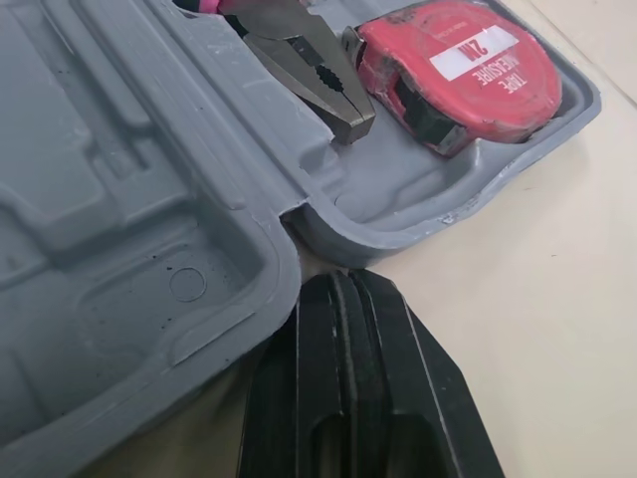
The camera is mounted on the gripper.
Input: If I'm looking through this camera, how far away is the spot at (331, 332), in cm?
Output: Approximately 6.8 centimeters.
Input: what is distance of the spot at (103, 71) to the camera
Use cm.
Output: 9.1 centimeters, roughly.
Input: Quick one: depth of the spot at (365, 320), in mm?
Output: I'd estimate 69 millimeters.
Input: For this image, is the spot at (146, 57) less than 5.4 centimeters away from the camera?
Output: no
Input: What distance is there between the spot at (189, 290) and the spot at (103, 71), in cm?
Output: 5.7 centimeters or so.
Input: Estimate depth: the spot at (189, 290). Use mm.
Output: Around 78 millimeters.
